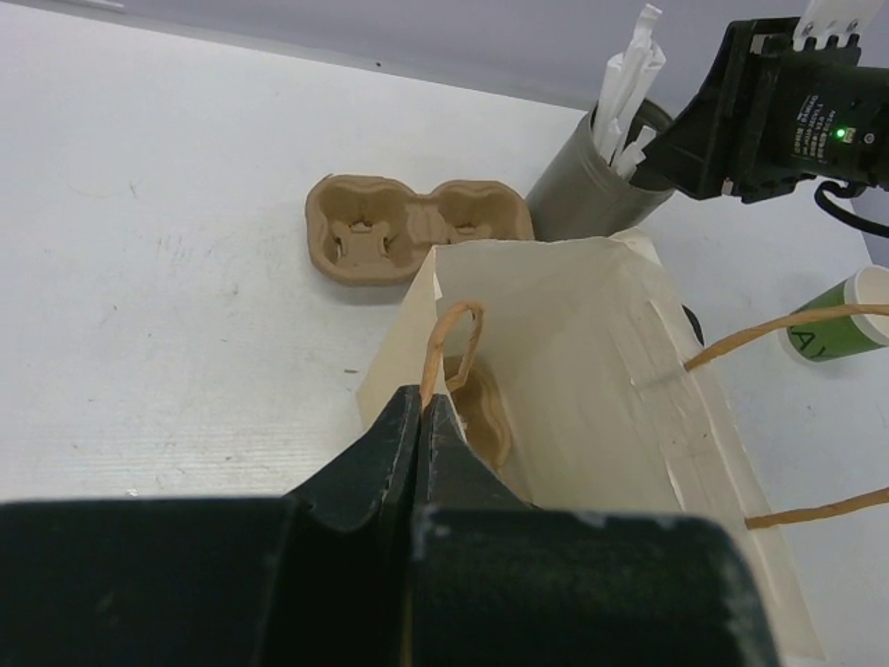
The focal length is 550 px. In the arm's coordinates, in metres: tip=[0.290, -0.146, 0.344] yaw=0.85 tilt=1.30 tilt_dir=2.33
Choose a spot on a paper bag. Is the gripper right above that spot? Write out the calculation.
Paper bag: at (621, 431)
Where the gripper would land: (318, 510)
Gap right in the image ≈ 0.157 m
Gap up in the image ≈ 0.034 m
Image right, in the arm's axes = (cos(yaw), sin(yaw)) = (cos(0.85), sin(0.85)) = (0.660, 0.751)
Image up, in the arm's axes = (-sin(yaw), cos(yaw)) = (-0.751, 0.660)
Move = gap right × image right + gap up × image up = 0.157 × (0.660, 0.751) + 0.034 × (-0.751, 0.660) = (0.078, 0.140) m
Target = tip + move = (0.290, -0.146) + (0.078, 0.140) = (0.368, -0.006) m
Length of the move = √(0.078² + 0.140²) = 0.160 m
Lined up (within 0.02 m)? 0.160 ≥ 0.02, so no
